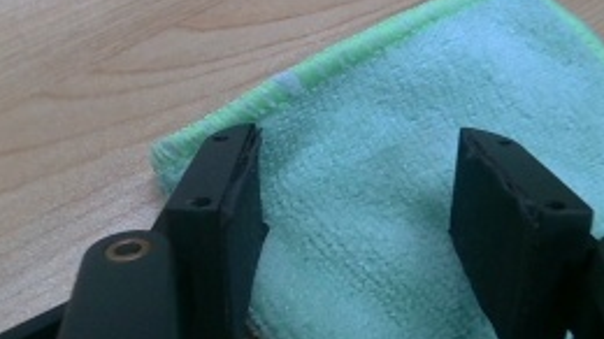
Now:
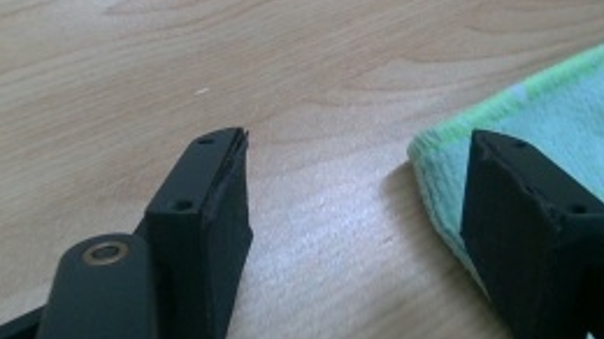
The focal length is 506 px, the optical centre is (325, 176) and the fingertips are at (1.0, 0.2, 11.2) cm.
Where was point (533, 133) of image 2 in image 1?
[320, 124]
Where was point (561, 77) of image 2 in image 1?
[358, 53]
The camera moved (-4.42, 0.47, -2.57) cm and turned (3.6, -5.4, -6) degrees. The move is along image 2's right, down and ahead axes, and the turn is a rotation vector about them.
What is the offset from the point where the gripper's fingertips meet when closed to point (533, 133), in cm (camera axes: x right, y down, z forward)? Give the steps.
Same point in image 1: (320, 124)
Lens distortion: small
Corrected for the turn = (320, 124) rotated by (-3.6, 5.4, 6) degrees = (371, 158)
Shift in x = 371 - 533 = -162 px
Pixels from centre = 371 - 325 = 46 px
Depth = (focal length * move right - pixels from centre * move ahead) / shift = (506 * (-4.42) - 46 * (-2.57)) / (-162) = (-2236.52 - (-118.22)) / (-162) = -2118.3 / (-162) = 13.1 cm
Right of the camera = (x - centre x) * depth / focal length = (533 - 325) * 13.1 / 506 = 5.4 cm
Down from the camera = (y - centre y) * depth / focal length = (133 - 176) * 13.1 / 506 = -1.1 cm
From the fingertips = (right, down, depth) - fingertips = (5.4, -1.1, 13.1) - (1.0, 0.2, 11.2) = (4.4, -1.3, 1.9) cm
Would the fingertips close on that exact spot? no
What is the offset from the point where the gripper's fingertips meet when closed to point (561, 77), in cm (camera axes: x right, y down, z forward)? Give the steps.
Same point in image 1: (358, 53)
Lens distortion: small
Corrected for the turn = (358, 53) rotated by (-3.6, 5.4, 6) degrees = (417, 92)
Shift in x = 417 - 561 = -144 px
Pixels from centre = 417 - 325 = 92 px
Depth = (focal length * move right - pixels from centre * move ahead) / shift = (506 * (-4.42) - 92 * (-2.57)) / (-144) = (-2236.52 - (-236.44)) / (-144) = -2000.08 / (-144) = 13.9 cm
Right of the camera = (x - centre x) * depth / focal length = (561 - 325) * 13.9 / 506 = 6.5 cm
Down from the camera = (y - centre y) * depth / focal length = (77 - 176) * 13.9 / 506 = -2.7 cm
From the fingertips = (right, down, depth) - fingertips = (6.5, -2.7, 13.9) - (1.0, 0.2, 11.2) = (5.5, -2.9, 2.7) cm
Would the fingertips close on that exact spot? no
